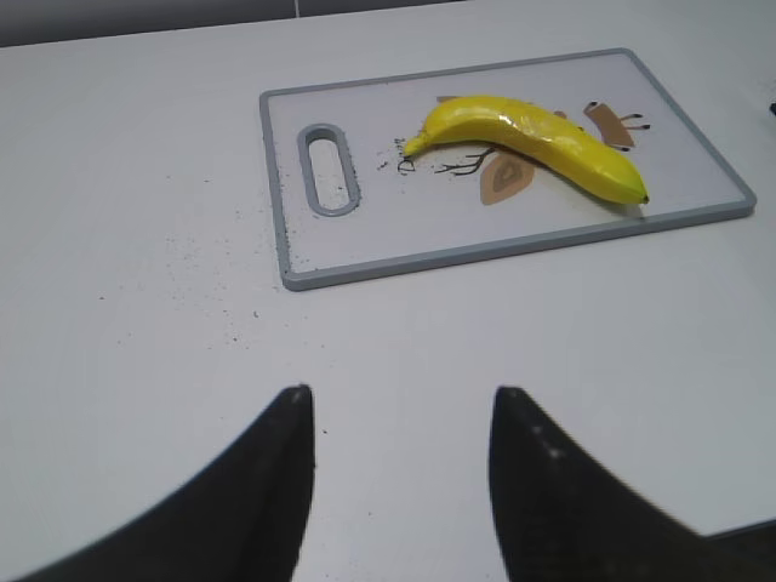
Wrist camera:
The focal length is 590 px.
axial distance tip to the board near (467, 203):
34.6 centimeters.
the board near (467, 203) horizontal offset from tool tip:
Right by 5.5 centimeters.
tip-to-banana near (513, 124) offset:
Right by 9.1 centimeters, up by 1.9 centimeters, forward by 37.4 centimeters.
